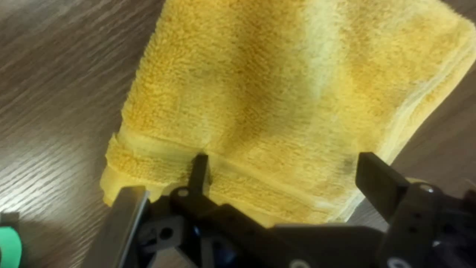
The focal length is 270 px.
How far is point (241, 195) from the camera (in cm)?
15.8
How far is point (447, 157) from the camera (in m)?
0.217
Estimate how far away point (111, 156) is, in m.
0.137
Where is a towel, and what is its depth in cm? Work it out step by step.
Pixel: (260, 93)
Endpoints: (121, 112), (430, 112)
Apparent size = 430 − 121 = 309 px
Real size ≈ 17.7 cm
Depth = focal length × real size ÷ apparent size = 270 × 17.7 ÷ 309 = 15.5 cm
